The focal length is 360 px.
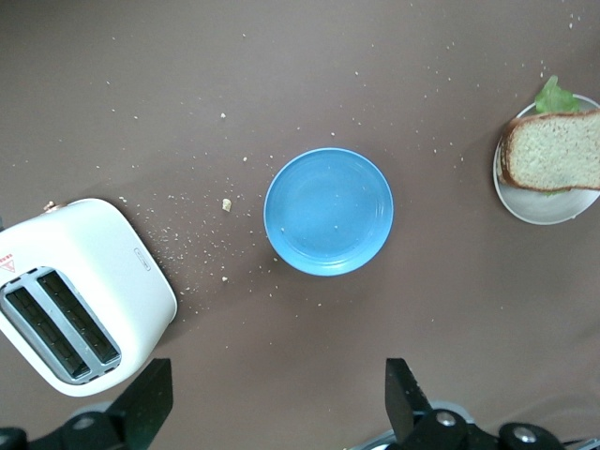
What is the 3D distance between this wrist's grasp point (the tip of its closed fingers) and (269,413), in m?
0.571

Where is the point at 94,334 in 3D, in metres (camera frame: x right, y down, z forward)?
(-0.255, 0.128, 0.440)

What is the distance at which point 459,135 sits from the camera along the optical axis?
0.558 metres

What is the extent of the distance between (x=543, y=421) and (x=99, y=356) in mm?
797

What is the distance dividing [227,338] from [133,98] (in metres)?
0.403

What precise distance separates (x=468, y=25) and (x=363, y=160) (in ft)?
0.803

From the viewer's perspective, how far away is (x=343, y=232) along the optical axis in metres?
0.577

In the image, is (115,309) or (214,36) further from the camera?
(214,36)

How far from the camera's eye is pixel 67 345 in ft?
1.454

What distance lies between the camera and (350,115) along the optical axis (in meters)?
0.540

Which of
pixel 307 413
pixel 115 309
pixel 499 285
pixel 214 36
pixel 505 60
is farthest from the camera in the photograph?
pixel 307 413

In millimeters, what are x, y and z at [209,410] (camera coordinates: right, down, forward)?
(-169, 327, 651)

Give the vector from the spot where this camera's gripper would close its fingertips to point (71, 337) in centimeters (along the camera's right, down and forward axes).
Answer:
(-26.3, 6.6, 26.2)

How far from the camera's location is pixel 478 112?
1.810 ft

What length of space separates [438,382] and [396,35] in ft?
1.942

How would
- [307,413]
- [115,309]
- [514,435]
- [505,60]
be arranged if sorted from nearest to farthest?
[514,435], [115,309], [505,60], [307,413]

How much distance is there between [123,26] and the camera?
0.491 metres

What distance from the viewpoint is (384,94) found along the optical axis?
53.6cm

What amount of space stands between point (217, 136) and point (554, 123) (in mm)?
493

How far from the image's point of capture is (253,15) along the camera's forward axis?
49.8 centimetres

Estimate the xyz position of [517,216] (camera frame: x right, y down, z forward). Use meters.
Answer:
(0.344, -0.021, 0.580)

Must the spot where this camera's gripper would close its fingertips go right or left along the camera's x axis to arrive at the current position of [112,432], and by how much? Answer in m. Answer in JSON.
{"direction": "left", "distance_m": 0.042}

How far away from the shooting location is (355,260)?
0.579 m

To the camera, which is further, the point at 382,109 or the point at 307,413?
the point at 307,413

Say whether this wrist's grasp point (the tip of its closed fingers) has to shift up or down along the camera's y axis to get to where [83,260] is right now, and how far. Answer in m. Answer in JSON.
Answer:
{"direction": "up", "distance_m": 0.026}

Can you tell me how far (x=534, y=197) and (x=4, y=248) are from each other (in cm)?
72.9

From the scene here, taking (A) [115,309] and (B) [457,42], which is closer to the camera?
(A) [115,309]
